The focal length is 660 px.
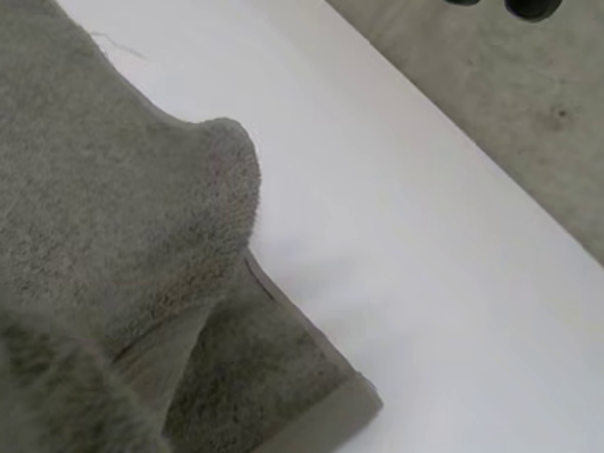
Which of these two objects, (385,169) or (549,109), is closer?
(385,169)

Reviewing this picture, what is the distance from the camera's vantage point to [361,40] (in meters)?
0.722

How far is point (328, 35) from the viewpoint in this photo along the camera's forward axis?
678 mm

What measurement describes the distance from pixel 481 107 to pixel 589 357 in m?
0.281

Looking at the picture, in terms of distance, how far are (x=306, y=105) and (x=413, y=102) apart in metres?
0.177

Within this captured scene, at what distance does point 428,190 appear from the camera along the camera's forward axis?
552mm

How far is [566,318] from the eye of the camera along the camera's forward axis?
530mm

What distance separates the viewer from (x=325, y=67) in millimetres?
607

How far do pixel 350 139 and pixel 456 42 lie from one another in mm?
226

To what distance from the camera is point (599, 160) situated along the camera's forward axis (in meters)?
0.625

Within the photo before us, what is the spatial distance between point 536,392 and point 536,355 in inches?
1.35

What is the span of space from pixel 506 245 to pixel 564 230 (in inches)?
4.89

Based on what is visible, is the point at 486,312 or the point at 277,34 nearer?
the point at 486,312

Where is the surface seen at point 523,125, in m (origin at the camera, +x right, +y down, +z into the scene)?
(0.218, -0.100, 0.659)

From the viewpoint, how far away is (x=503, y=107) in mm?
667

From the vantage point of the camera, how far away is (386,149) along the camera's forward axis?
559mm

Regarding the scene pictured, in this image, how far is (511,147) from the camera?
0.669m

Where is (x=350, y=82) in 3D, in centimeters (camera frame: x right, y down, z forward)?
(4.5, -13.6, 61.8)

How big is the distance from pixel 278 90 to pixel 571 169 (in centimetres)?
30.5

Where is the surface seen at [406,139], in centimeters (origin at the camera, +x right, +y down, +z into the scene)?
(9.4, -7.9, 59.8)

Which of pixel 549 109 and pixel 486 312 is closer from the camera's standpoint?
pixel 486 312
